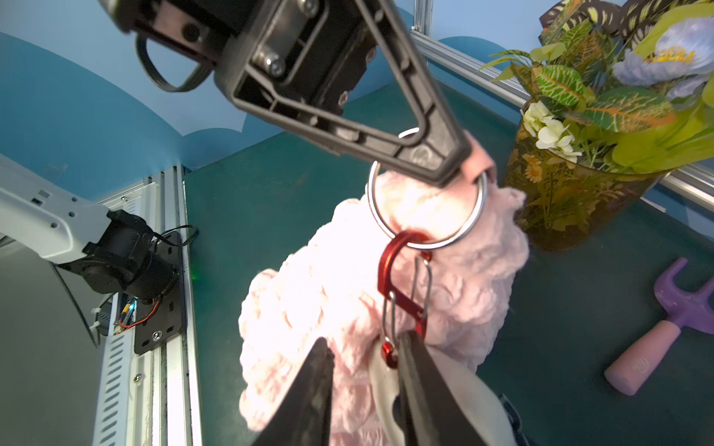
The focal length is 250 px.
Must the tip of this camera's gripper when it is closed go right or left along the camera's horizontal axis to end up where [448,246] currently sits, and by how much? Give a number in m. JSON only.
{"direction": "right", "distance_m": 0.031}

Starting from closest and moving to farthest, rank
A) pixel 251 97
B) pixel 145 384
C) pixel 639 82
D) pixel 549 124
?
1. pixel 251 97
2. pixel 639 82
3. pixel 549 124
4. pixel 145 384

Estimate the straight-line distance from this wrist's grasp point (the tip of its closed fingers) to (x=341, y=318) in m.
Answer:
0.013

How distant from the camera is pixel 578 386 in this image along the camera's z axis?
292mm

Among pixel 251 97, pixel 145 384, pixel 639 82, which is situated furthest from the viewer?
pixel 145 384

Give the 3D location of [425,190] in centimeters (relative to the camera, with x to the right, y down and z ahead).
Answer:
(2.5, -0.7, 9.2)

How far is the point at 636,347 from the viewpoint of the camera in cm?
29.4

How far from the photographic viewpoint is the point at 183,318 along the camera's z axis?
1.316ft

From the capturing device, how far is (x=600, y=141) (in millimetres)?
269

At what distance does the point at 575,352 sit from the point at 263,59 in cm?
43.5

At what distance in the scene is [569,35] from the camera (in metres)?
0.296

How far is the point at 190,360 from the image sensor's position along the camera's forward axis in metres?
0.368

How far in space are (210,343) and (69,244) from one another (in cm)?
20.9

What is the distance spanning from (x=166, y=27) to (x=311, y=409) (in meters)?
0.119

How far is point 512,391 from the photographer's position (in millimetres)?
296

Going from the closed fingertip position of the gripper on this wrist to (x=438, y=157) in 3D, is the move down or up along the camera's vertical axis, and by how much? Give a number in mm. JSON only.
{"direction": "up", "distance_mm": 67}

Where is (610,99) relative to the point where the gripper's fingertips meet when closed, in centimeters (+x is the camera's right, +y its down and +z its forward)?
(22.1, -14.0, 12.3)

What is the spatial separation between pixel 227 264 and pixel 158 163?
1.284 feet

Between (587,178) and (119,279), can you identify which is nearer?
(587,178)

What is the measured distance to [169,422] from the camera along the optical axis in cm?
32.6

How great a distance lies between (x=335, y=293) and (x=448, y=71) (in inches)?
29.46

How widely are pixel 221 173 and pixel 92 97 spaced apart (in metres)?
0.269

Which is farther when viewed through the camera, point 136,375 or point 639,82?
point 136,375

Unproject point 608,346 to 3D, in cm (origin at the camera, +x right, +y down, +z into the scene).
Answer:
(31.1, 15.9, 30.9)

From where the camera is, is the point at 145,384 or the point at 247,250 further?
the point at 247,250

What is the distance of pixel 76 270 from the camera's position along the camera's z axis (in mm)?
326

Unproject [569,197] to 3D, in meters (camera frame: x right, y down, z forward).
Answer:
(0.273, -0.014, 0.322)
